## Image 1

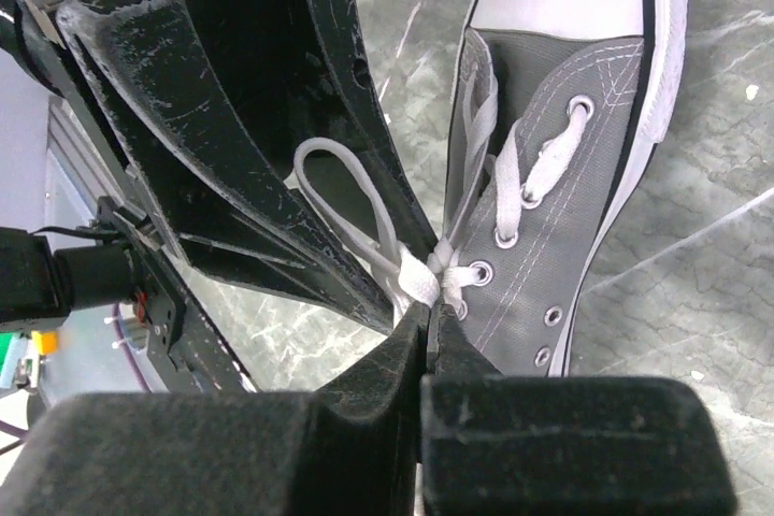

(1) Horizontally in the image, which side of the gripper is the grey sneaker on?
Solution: Right.
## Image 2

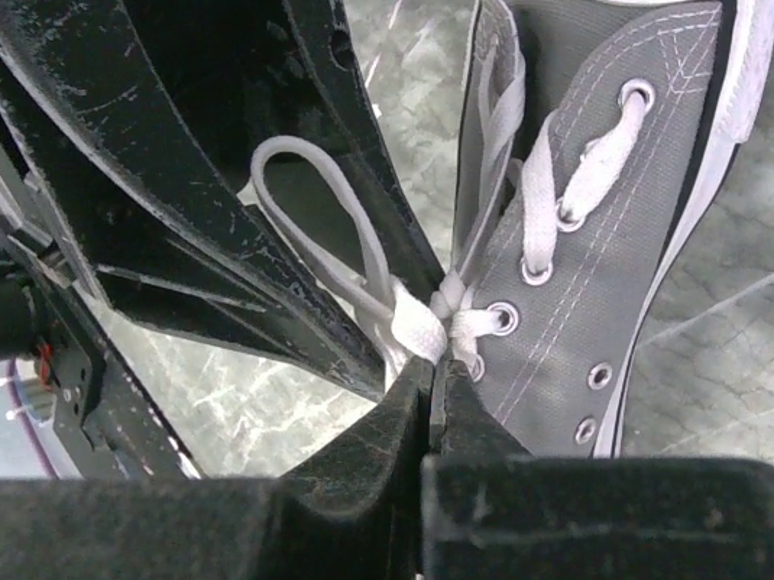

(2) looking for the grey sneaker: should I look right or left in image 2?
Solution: Right.
